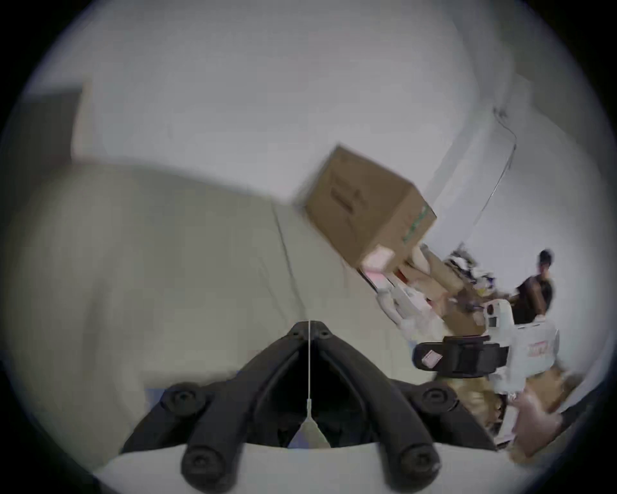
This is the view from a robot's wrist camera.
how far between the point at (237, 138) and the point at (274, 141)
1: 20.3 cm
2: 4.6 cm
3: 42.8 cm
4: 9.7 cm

1

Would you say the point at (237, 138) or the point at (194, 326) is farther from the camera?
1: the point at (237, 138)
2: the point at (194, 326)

1

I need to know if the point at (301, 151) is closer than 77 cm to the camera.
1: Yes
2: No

2

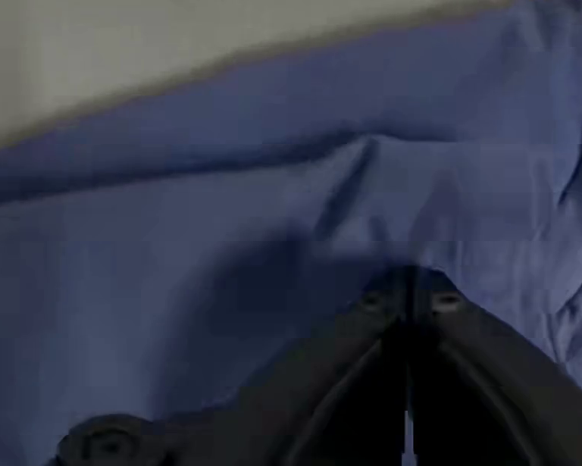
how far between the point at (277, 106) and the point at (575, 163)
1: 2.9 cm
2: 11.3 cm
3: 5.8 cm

2

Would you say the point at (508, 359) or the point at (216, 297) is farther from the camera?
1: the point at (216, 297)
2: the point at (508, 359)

1

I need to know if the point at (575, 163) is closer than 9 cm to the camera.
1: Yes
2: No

2

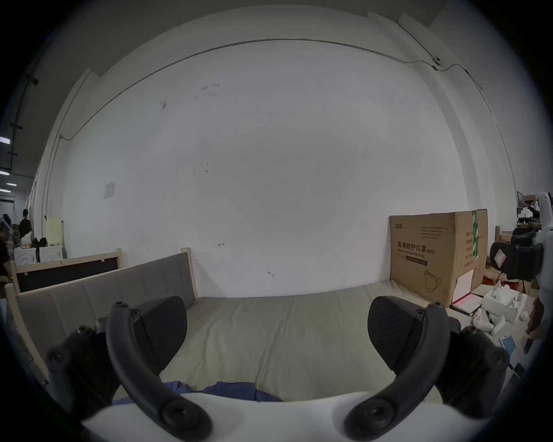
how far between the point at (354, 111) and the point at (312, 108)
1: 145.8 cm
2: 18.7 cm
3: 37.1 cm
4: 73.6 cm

3

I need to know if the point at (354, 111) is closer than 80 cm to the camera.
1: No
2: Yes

1

